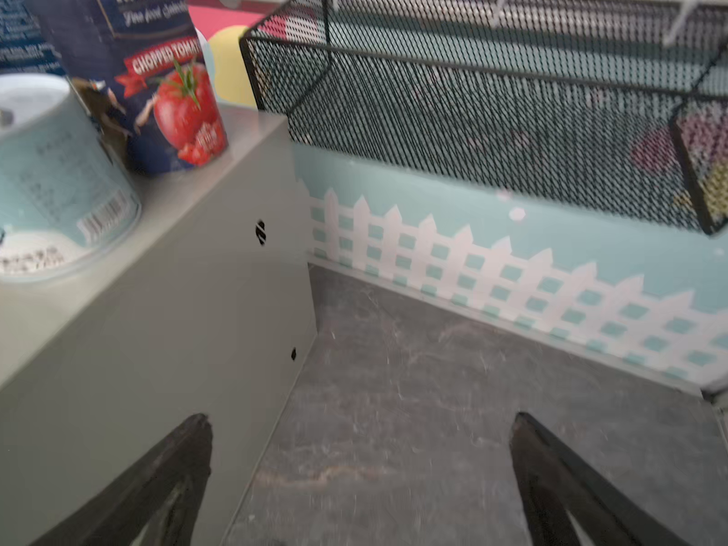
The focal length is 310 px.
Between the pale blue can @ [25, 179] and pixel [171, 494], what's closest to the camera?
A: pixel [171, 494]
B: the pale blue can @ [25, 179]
A
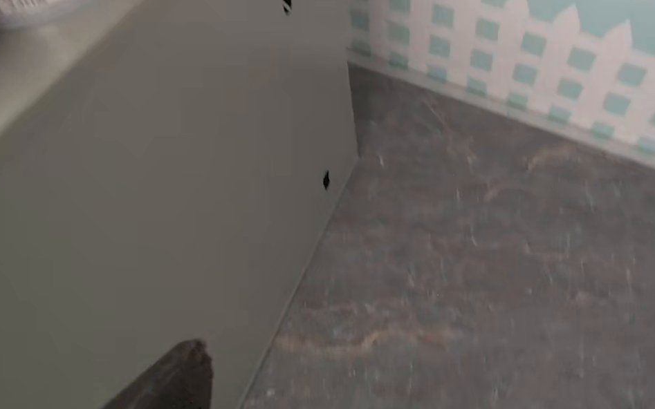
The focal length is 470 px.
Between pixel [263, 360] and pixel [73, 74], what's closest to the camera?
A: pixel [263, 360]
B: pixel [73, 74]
B
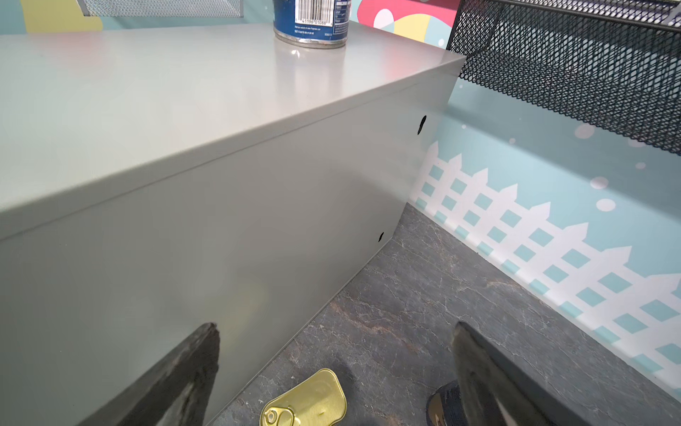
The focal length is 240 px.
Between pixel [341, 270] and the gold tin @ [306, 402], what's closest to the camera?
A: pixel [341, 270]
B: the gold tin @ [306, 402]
B
